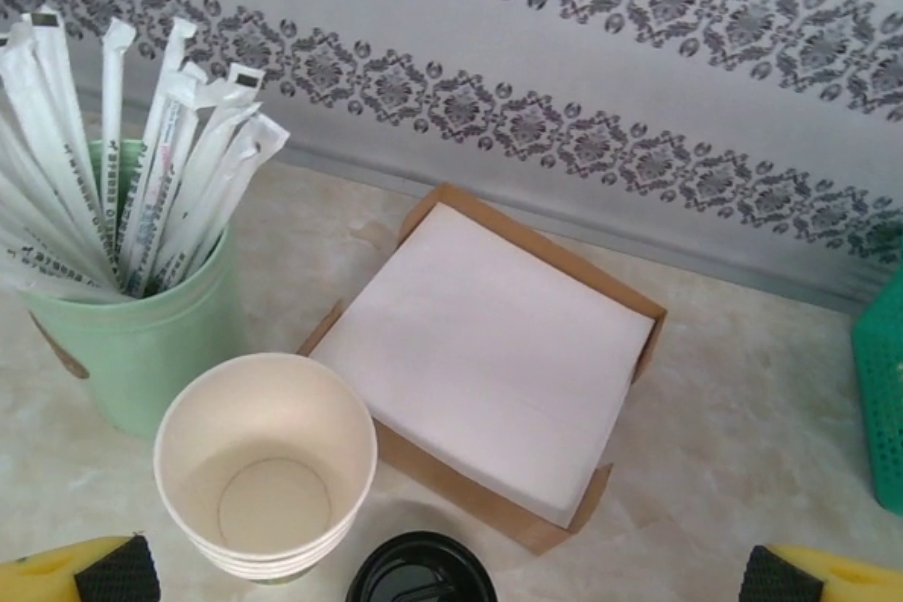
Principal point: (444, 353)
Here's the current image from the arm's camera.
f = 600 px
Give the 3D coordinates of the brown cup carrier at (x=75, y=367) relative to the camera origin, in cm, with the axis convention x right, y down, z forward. (-19.5, 0.7, 31.3)
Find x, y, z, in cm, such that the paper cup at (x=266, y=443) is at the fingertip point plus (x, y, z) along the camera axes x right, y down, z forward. (-9.8, 1.5, 23.2)
